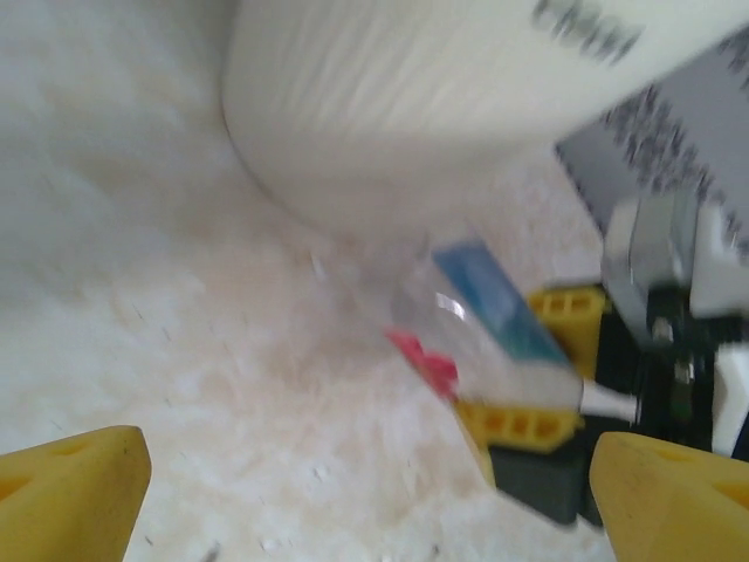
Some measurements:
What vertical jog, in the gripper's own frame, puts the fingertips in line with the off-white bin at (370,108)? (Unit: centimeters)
up: 5.0 cm
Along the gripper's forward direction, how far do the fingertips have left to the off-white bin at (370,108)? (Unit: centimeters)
18.5 cm
